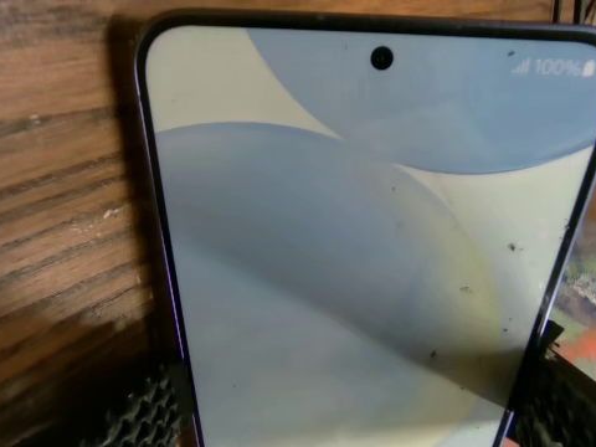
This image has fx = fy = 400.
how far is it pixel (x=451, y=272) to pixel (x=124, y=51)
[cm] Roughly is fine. 7
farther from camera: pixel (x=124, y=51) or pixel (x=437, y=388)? pixel (x=437, y=388)
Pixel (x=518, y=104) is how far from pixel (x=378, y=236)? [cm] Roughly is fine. 3
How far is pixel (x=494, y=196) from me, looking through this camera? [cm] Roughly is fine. 7
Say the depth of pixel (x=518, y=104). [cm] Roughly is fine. 6
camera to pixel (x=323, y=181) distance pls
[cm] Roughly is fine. 7
